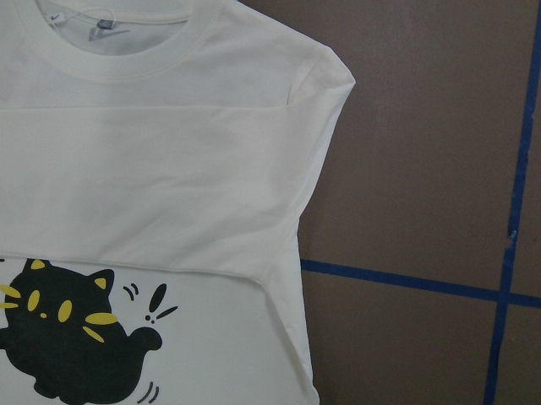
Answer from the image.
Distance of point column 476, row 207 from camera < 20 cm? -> no
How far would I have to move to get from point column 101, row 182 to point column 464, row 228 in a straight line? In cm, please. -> about 33.5 cm
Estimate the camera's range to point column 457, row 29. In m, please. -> about 0.373 m
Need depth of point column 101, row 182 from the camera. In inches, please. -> about 14.0 in
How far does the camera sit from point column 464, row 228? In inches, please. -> about 14.2 in
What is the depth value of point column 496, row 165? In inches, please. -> about 14.3 in
